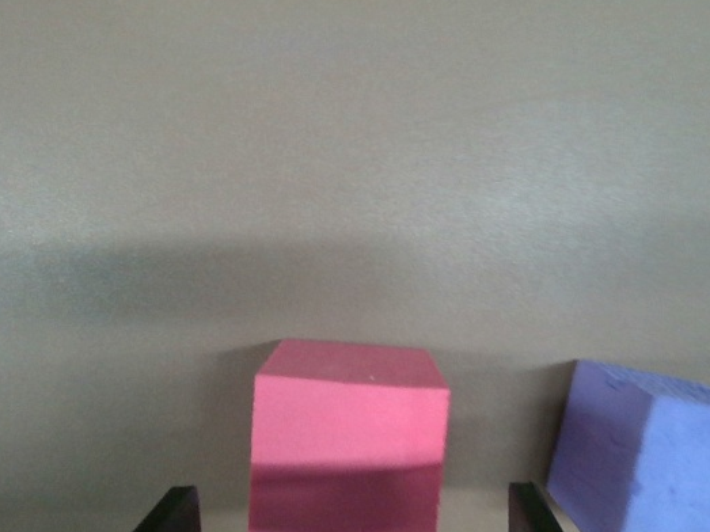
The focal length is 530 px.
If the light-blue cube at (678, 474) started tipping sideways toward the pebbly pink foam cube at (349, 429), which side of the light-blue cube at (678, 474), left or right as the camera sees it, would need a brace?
left
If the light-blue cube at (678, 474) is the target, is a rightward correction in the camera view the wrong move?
no
